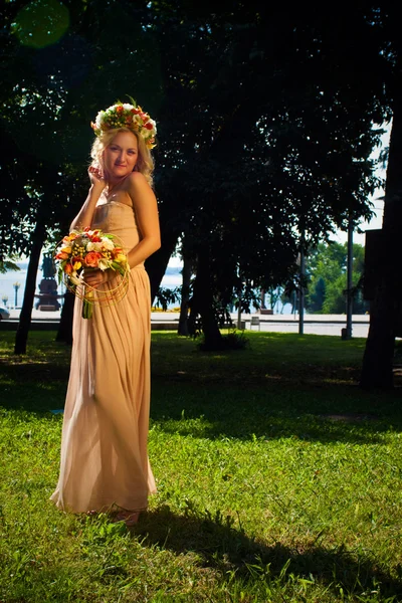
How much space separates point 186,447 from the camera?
7.53m

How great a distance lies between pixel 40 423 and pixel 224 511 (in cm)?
412

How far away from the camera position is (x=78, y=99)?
47.8 feet

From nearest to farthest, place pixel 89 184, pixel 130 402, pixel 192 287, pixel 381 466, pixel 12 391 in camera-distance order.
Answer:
pixel 130 402 → pixel 381 466 → pixel 12 391 → pixel 89 184 → pixel 192 287

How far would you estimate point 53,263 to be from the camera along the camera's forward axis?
5.13m

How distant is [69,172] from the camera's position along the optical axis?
15375 millimetres

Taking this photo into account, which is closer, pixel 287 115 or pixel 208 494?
pixel 208 494

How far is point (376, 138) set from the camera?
18109 millimetres

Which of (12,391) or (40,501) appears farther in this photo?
(12,391)

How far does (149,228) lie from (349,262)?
29677mm

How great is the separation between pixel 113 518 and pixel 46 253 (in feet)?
53.9

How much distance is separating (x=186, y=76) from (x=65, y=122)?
126 inches

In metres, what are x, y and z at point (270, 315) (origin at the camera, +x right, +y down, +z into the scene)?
(7.08, 1.37, 76.38)

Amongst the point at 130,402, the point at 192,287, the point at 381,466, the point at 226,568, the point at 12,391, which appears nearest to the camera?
the point at 226,568

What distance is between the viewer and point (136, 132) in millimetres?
5297

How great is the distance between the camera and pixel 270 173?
50.6 ft

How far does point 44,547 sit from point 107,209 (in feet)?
7.39

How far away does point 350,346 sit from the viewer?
92.0ft

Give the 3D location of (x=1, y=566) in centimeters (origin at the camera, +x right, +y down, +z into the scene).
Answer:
(-109, 144, 411)

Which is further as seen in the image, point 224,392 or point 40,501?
point 224,392

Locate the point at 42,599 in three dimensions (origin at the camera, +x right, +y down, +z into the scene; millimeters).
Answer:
(-776, 1460, 3695)

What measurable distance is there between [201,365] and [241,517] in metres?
14.1

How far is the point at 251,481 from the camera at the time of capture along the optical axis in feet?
20.1
